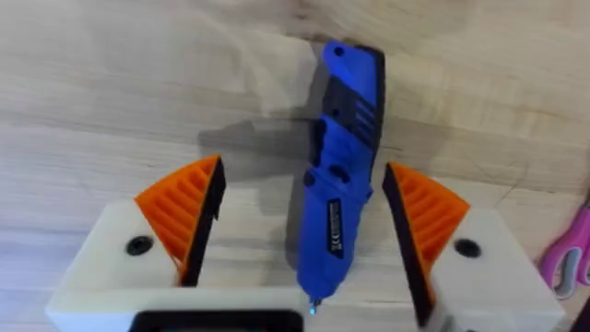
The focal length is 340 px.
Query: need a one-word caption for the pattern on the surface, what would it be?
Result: Woodgrain
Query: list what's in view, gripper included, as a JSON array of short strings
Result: ["blue and black handheld tool", "pink handle at right edge", "gripper with orange and white fingers", "wood-grain surface"]
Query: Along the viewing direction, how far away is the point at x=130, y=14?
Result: approx. 9.1 in
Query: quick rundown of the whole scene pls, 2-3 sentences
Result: A gripper with orange and white fingers is open over a light wood-grain surface. A blue and black handheld tool lies between the fingers. Part of a pink handle shows at the right edge.
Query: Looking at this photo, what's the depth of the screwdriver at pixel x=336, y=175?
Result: approx. 9.5 in
